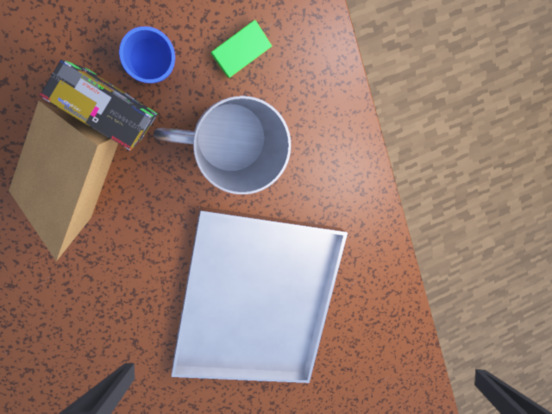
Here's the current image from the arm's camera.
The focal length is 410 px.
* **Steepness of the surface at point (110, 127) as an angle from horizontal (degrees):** 0°
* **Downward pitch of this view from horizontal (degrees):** 71°
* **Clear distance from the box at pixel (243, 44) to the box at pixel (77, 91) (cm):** 9.4cm
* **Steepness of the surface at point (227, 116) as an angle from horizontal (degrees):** 0°
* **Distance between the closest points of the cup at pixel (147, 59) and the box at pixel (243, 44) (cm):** 4.3cm
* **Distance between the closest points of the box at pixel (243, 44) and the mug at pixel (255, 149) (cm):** 2.6cm
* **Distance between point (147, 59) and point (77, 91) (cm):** 12.7cm
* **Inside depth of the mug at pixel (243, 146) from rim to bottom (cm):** 10.5cm
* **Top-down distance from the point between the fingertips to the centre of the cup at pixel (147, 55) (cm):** 14.7cm
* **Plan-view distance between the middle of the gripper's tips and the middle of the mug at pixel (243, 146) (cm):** 4.7cm
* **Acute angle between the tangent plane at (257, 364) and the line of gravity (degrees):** 90°
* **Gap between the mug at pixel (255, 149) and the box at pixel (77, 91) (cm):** 0.8cm
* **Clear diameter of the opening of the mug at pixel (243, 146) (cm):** 9.5cm
